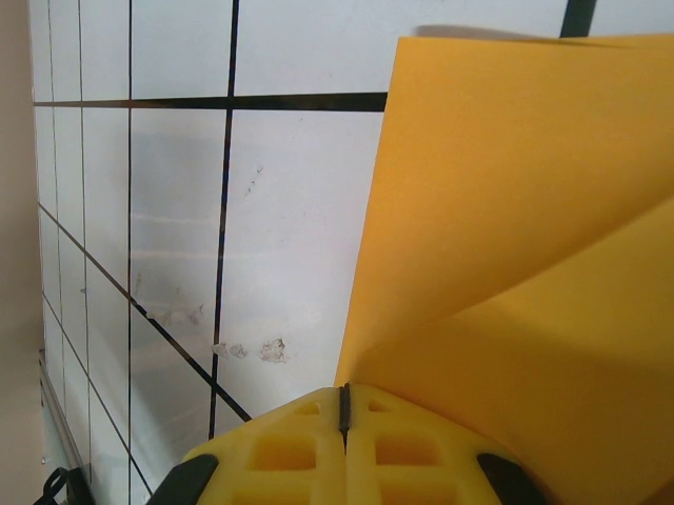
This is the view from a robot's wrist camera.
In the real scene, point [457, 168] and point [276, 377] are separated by 0.082m, point to point.
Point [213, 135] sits 0.140m from the camera.
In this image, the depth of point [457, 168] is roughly 0.071m.
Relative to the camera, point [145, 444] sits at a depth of 0.224m.
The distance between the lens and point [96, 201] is 0.262m.
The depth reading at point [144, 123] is 0.187m.
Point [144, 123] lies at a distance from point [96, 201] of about 0.103m.
